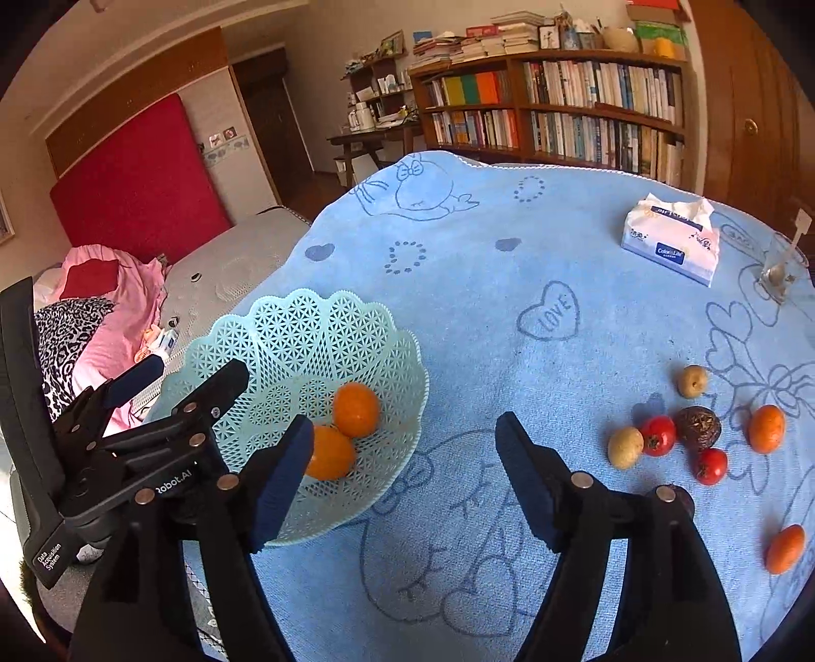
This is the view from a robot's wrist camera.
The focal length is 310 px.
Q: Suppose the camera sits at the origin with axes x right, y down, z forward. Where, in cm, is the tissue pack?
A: 28.5, -11.0, 25.5
